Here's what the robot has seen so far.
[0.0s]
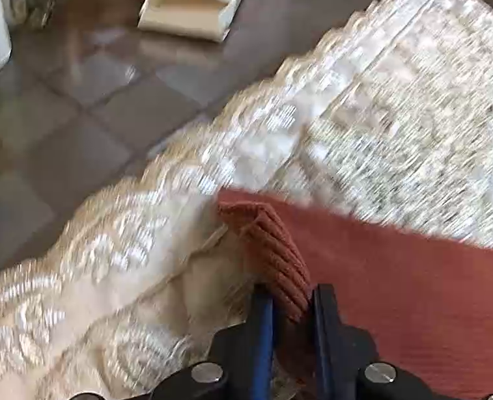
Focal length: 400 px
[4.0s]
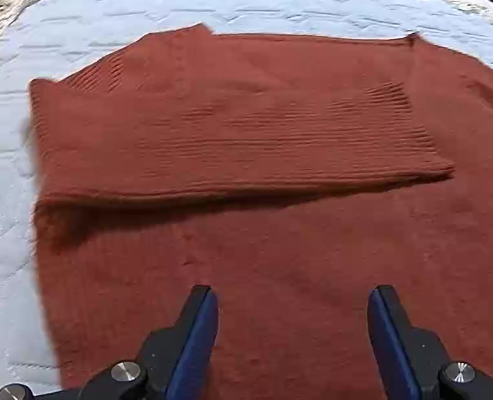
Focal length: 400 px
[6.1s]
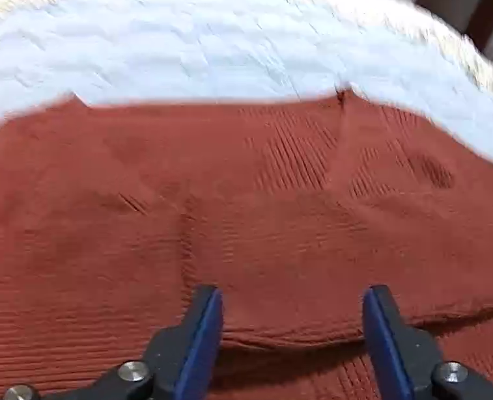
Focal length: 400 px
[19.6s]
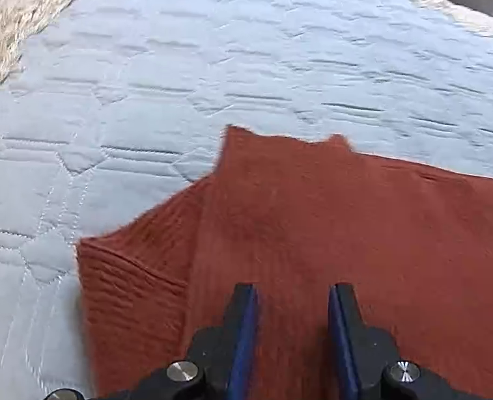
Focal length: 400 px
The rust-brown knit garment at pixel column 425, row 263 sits 6.2 inches from the camera.
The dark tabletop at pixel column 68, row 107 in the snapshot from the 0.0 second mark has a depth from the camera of 7.0 inches.
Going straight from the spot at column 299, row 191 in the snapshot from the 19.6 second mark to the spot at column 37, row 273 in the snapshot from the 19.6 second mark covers 4.6 inches.
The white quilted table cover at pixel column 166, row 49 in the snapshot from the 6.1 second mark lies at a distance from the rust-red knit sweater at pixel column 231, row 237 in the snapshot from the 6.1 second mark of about 7.2 inches.
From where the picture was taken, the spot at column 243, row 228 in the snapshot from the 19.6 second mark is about 6.1 inches away.
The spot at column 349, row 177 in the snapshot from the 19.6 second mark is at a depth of 7.4 inches.
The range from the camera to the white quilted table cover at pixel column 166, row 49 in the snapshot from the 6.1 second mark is 11.6 inches.
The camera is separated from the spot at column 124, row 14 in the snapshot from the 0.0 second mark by 9.0 inches.
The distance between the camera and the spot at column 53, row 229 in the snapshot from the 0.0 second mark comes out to 5.4 inches.
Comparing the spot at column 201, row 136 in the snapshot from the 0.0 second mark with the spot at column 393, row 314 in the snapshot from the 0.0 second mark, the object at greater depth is the spot at column 201, row 136 in the snapshot from the 0.0 second mark.
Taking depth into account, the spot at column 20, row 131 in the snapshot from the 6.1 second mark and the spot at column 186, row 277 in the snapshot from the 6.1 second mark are 5.0 inches apart.
